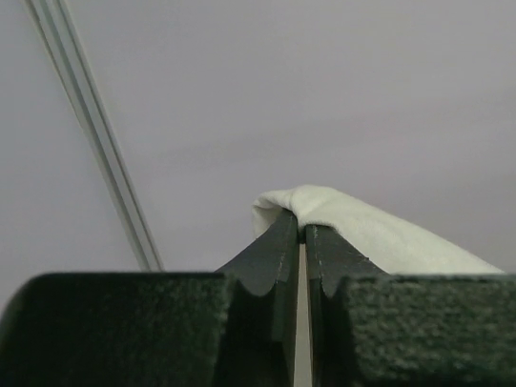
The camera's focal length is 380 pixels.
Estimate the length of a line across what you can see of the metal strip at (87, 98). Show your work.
Actual span ≈ 4.0 cm
Opposite edges: (73, 104), (98, 94)
Apparent span = √((98 - 73)² + (104 - 94)²) = 27 px
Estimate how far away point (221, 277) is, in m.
0.03
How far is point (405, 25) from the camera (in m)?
0.56
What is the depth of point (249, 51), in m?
0.57
